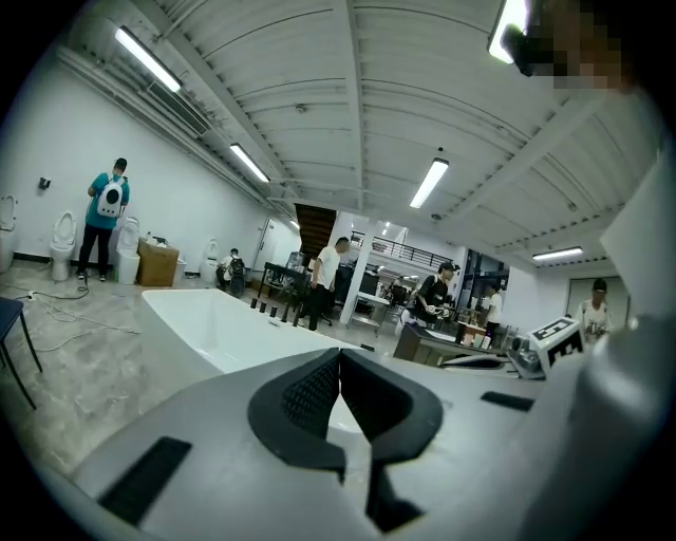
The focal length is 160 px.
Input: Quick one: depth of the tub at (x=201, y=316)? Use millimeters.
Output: 1121 mm from the camera.
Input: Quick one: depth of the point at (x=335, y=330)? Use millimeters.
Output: 3050 mm from the camera.
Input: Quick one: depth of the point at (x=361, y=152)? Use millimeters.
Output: 1918 mm from the camera.
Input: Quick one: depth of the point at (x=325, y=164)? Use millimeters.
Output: 2653 mm from the camera.
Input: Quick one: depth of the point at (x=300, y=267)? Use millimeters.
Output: 4580 mm from the camera.
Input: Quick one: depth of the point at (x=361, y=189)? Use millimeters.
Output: 2822 mm from the camera.
